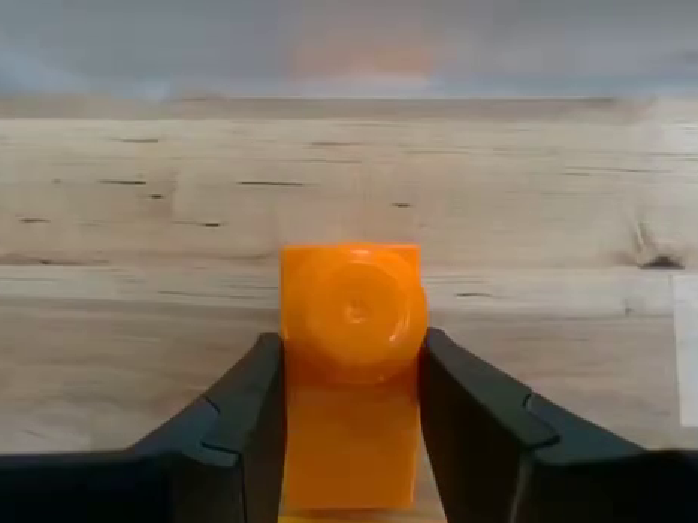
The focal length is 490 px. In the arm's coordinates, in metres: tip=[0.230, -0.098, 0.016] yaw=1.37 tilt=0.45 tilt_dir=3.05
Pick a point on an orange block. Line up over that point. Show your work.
Orange block: at (350, 323)
Where the gripper would land: (357, 352)
Gap right in the picture ≈ -0.001 m
Gap up in the picture ≈ 0.007 m
Picture right, in the arm's axes = (cos(yaw), sin(yaw)) = (cos(1.37), sin(1.37)) = (0.199, 0.980)
Picture up, in the arm's axes = (-sin(yaw), cos(yaw)) = (-0.980, 0.199)
Move = gap right × picture right + gap up × picture up = -0.001 × (0.199, 0.980) + 0.007 × (-0.980, 0.199) = (-0.007, 0.000) m
Target = tip + move = (0.230, -0.098) + (-0.007, 0.000) = (0.223, -0.098) m
Length of the move = √((-0.007)² + 0.000²) = 0.007 m
Lined up already (within 0.02 m)? 0.007 < 0.02, so yes
